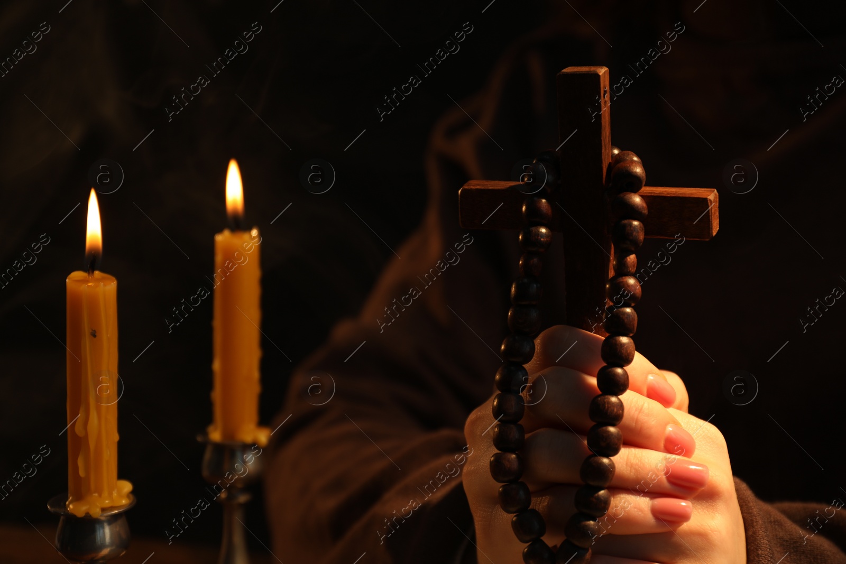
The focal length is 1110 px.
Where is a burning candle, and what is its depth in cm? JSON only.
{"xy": [93, 382], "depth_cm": 36.7}
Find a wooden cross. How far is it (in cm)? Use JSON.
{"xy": [588, 196], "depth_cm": 39.7}
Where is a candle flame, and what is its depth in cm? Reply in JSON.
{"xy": [93, 228], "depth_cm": 40.1}
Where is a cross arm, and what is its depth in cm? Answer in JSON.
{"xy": [659, 203], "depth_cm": 38.7}
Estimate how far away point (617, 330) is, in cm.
37.9
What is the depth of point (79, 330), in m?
0.363
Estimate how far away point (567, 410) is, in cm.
40.1
